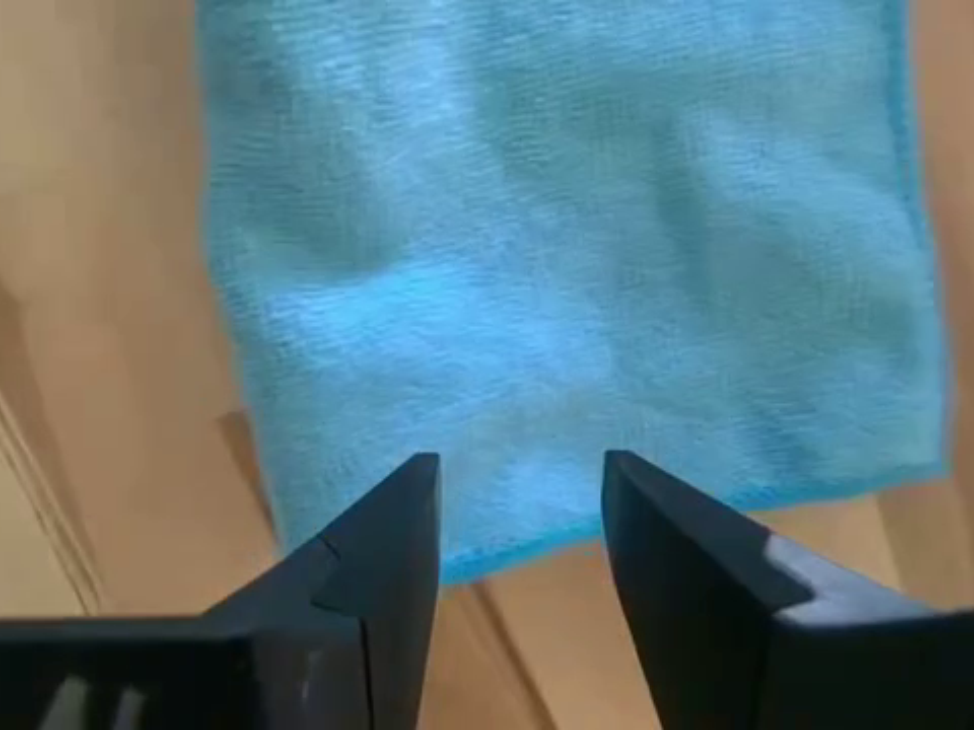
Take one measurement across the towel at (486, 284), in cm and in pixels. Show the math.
Real size ≈ 15.0 cm
Endpoints: (219, 293), (931, 271)
Size in pixels = √((931 - 219)² + (293 - 271)²) = 712 px
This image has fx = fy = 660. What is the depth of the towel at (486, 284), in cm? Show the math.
Depth = focal length × real size / size in pixels = 660 × 15.0 / 712 = 13.9 cm
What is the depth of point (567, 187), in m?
0.137
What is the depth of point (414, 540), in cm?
7.9
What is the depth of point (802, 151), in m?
0.134
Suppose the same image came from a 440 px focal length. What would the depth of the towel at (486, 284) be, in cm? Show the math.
Depth = focal length × real size / size in pixels = 440 × 15.0 / 712 = 9.3 cm
